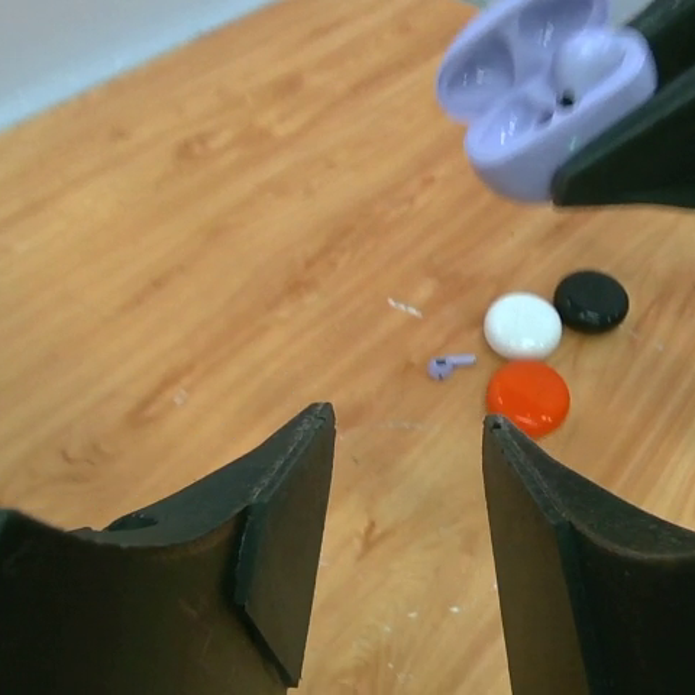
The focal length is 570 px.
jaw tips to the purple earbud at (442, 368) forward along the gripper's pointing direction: 141 mm
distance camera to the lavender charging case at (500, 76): 147 mm
